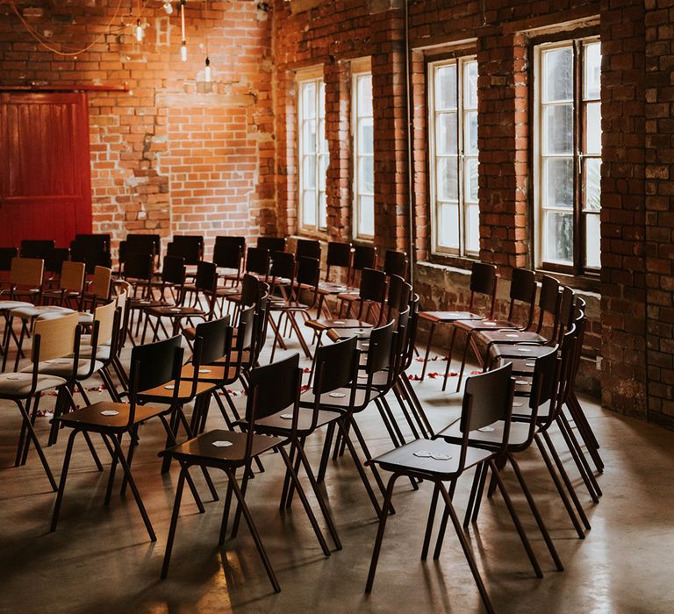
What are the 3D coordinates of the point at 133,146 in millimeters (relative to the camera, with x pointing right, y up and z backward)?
(-2479, 1954, -12359)

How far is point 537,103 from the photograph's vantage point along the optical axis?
8148mm

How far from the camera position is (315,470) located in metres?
5.83

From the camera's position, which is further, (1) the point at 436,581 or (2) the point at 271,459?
(2) the point at 271,459

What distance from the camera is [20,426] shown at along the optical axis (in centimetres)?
689

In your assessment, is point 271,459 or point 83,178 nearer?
point 271,459

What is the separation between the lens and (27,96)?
38.7 feet

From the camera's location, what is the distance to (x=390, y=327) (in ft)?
17.6

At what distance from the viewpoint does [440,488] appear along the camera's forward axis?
4.21m

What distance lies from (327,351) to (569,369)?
1.35m

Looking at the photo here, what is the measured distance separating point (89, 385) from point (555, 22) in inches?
181

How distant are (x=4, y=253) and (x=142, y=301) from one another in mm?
1765

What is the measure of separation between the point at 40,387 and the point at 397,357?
2049mm

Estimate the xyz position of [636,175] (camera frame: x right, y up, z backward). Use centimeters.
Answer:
(198, 87, -670)

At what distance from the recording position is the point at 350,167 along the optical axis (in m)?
11.3

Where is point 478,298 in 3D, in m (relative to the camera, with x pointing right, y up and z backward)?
(1.26, 0.07, -8.99)

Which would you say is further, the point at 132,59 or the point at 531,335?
the point at 132,59

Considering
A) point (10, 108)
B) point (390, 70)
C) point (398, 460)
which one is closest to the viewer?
point (398, 460)

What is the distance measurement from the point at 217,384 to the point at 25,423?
3.57ft

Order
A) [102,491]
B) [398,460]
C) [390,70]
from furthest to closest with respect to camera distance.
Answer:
[390,70]
[102,491]
[398,460]

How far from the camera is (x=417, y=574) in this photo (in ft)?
14.2

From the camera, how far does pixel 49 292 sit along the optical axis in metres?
9.34

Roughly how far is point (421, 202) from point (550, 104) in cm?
216
